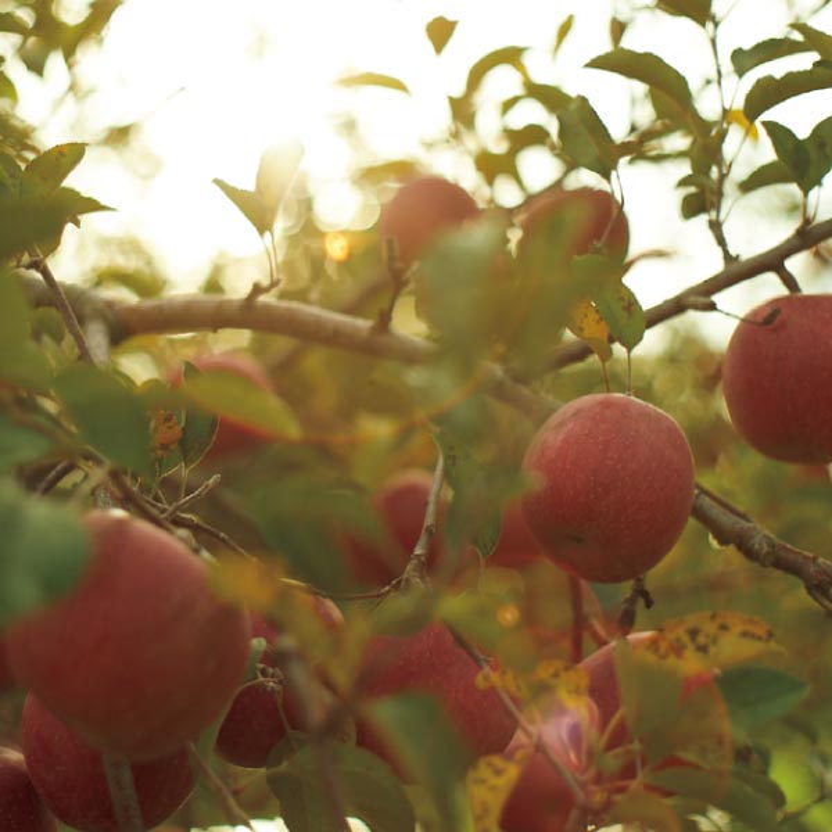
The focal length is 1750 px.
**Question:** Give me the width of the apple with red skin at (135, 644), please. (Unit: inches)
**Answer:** 3.3 inches

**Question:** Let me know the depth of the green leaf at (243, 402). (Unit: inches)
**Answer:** 24.1 inches

